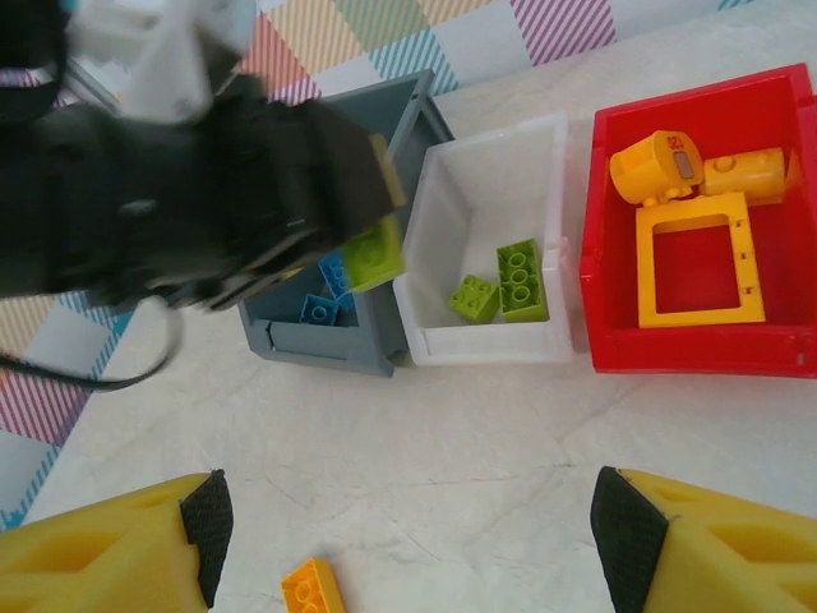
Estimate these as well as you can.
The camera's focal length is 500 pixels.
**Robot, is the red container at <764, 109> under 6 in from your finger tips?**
No.

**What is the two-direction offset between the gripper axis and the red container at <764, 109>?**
8.8 in to the right, then 1.8 in up.

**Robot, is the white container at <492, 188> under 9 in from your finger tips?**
No.

